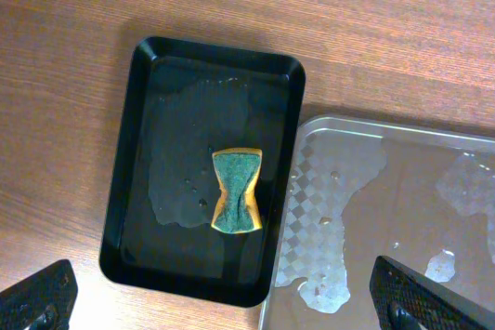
Suppose the black bin located at x=127, y=187 and a cup placed at the exact middle of the image trade positions. Which way does the cup travel, left or right?
(A) right
(B) left
Answer: (B) left
Drag the black bin located at x=127, y=187 horizontally toward the nearest side edge of the frame. Which of its sides is at the front, right or left?
(A) right
(B) left
Answer: (B) left
